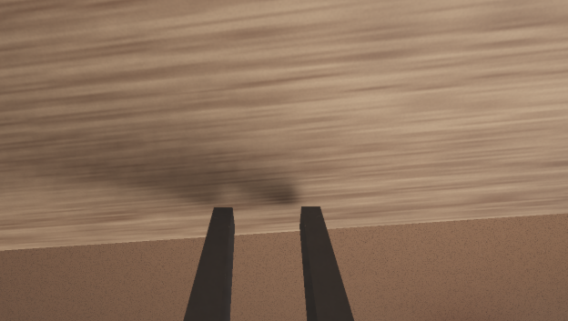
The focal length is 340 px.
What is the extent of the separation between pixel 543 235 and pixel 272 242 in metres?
1.131

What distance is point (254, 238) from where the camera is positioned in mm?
1484

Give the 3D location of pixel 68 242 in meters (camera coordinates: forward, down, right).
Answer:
(0.155, 0.038, -0.101)

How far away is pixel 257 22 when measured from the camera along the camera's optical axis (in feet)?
0.284

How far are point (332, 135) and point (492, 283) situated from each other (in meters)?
2.064

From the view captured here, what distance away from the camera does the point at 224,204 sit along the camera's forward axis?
0.139 meters

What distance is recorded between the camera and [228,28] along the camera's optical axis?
8.7 cm

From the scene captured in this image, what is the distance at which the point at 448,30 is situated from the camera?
0.090 metres

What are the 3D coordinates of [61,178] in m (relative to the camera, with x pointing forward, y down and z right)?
(0.125, 0.007, -0.085)

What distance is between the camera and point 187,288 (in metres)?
1.796

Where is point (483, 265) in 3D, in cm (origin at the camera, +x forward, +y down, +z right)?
(167.4, 48.3, 92.2)

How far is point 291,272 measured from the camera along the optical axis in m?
1.693

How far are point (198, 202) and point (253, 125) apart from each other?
1.81 inches

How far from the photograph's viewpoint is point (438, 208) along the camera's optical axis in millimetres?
144

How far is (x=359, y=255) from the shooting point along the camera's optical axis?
5.243ft
